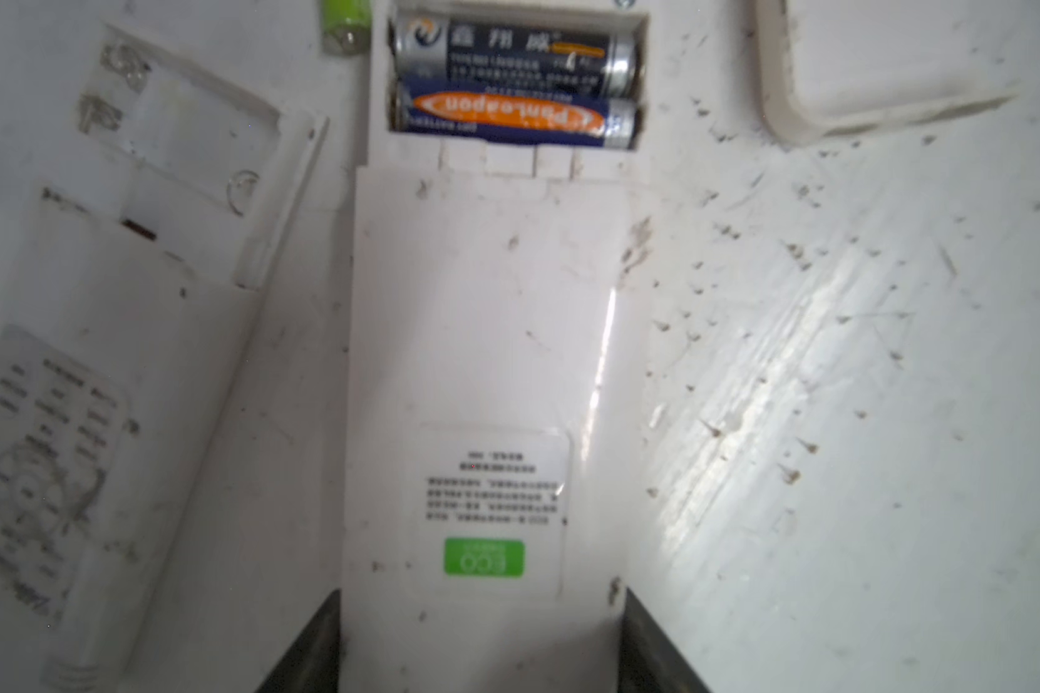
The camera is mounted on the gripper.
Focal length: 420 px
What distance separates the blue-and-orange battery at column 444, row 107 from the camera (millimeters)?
Roughly 77 millimeters from the viewpoint.
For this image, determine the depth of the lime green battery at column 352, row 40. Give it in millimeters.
Somewhere near 88 millimeters.
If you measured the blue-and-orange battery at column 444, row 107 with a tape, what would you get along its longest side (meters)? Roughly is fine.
Looks like 0.04 meters.
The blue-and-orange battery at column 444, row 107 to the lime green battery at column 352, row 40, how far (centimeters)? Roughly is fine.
Estimated: 3 centimeters.
